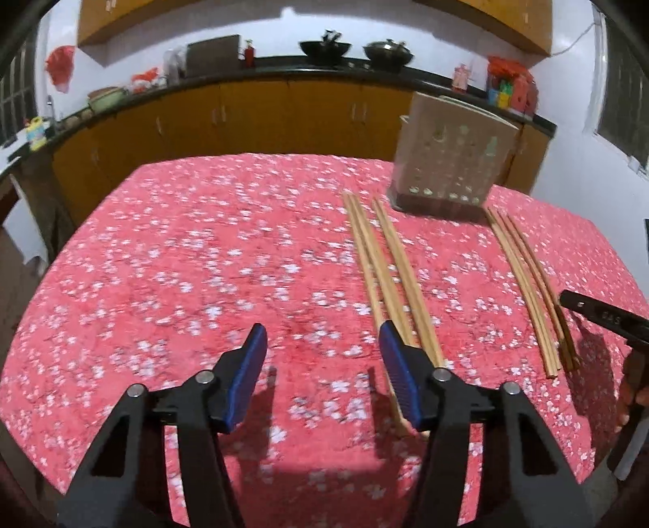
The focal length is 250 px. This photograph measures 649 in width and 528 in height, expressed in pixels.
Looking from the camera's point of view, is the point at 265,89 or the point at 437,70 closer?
the point at 265,89

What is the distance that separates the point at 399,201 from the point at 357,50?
5.627ft

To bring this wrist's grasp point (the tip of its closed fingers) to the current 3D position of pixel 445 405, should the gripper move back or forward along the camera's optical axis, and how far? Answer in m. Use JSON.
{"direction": "back", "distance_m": 0.072}

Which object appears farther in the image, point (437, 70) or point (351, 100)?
point (437, 70)

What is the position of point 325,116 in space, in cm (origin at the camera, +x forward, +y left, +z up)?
(117.7, -0.6, 78.5)

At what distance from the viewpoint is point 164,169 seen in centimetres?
35.2

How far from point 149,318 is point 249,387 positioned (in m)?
0.138

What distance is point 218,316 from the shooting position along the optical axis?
0.173m

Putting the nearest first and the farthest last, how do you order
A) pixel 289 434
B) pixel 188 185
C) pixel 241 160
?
1. pixel 289 434
2. pixel 188 185
3. pixel 241 160

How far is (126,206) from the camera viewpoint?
27.0 centimetres

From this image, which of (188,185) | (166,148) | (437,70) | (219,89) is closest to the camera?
(188,185)

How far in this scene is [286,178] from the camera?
327 mm

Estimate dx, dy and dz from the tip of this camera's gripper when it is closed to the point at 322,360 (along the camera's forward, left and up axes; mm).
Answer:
(25, 1, -29)

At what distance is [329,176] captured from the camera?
337mm

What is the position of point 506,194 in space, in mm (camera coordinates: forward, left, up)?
(385, -361, 136)

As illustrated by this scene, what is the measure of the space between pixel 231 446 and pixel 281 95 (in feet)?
4.526

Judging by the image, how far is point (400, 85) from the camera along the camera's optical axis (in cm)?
104.3

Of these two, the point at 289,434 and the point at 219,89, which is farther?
the point at 219,89

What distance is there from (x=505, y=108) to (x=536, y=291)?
202.5cm

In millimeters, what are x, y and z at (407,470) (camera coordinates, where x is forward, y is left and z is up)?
(103, -49, -121)

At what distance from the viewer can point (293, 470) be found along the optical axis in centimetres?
10.3

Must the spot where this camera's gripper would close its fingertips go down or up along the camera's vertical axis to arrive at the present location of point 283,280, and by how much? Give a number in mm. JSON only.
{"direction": "up", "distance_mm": 22}

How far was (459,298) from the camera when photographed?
0.650ft

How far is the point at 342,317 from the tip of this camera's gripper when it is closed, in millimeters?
52

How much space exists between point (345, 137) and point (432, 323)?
132.7cm

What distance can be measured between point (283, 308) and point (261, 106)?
1.298 metres

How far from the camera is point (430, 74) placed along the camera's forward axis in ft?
4.491
